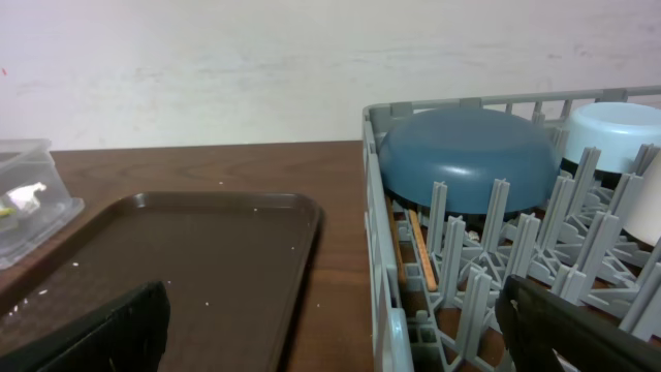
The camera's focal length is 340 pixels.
estimated depth of the spot at (490, 69)	53.5 centimeters
depth reading for the spot at (61, 129)	68.7 centimeters
the spot at (632, 159) to the spot at (310, 245) straight line	35.0 centimeters
